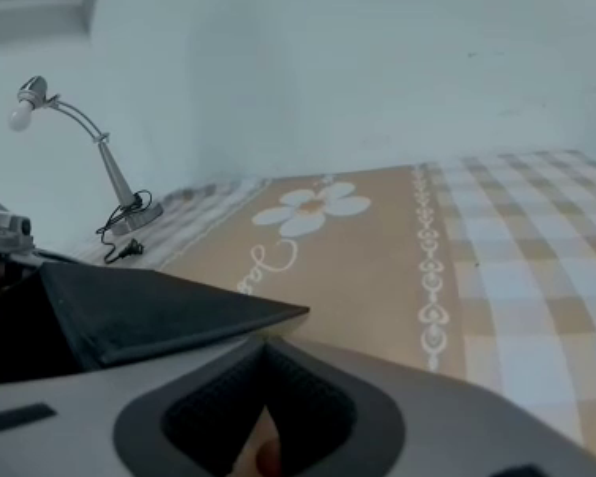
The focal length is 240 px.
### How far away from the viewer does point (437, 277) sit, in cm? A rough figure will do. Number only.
18

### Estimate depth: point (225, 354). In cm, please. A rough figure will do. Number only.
8

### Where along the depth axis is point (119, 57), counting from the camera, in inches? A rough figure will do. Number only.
20

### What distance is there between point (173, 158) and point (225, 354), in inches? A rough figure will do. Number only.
28

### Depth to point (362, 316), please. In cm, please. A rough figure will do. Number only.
16

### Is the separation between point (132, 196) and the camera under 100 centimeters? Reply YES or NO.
YES

